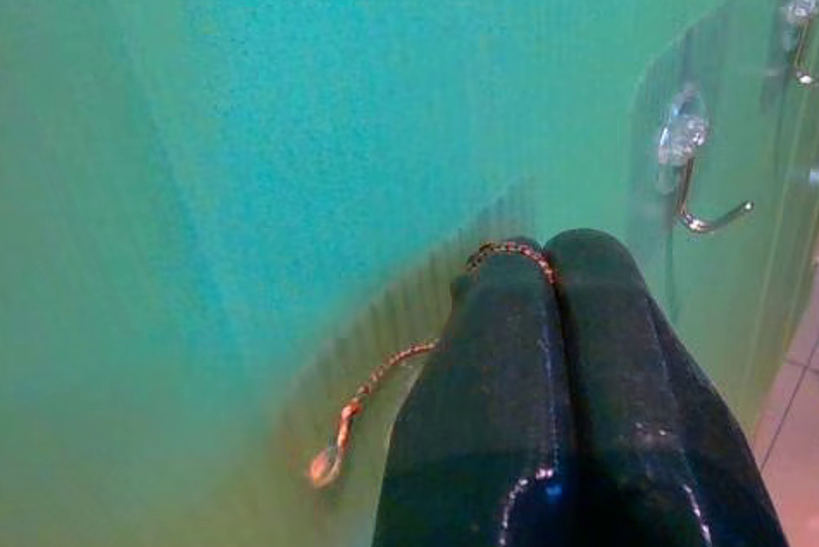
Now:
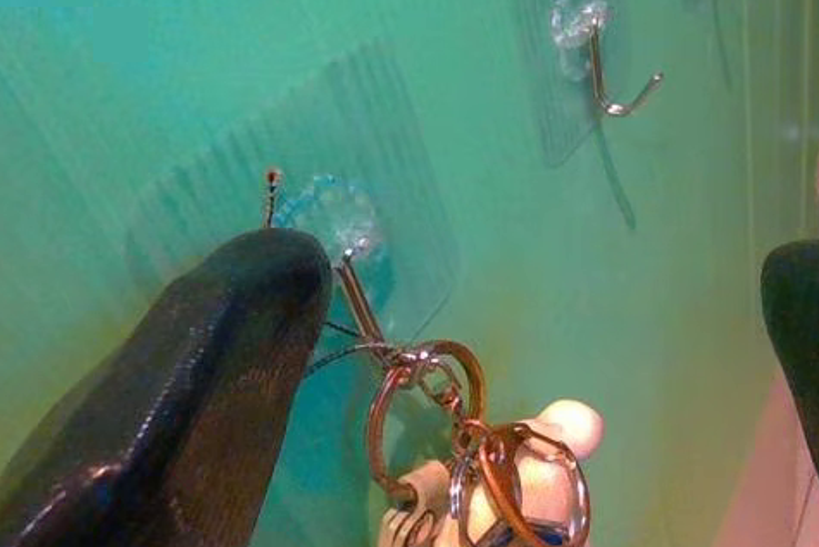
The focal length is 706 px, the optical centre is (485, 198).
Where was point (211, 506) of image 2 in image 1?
on the gripper
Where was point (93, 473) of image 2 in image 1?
on the gripper
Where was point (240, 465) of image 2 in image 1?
on the gripper
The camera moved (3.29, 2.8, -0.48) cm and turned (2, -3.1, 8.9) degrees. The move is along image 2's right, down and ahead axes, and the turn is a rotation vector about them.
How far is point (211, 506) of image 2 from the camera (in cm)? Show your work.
Match in image 1: it moves with the camera, so can't triangulate
Estimated depth ≈ 6.9 cm
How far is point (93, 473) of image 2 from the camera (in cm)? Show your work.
Match in image 1: it moves with the camera, so can't triangulate
Estimated depth ≈ 5.7 cm
